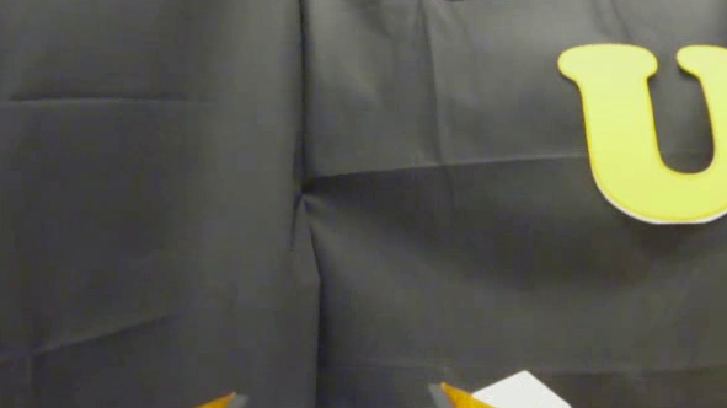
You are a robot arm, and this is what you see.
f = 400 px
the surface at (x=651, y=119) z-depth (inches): 19.7
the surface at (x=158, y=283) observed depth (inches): 21.8
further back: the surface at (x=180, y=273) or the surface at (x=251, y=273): surface at (x=251, y=273)
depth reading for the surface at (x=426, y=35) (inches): 28.3
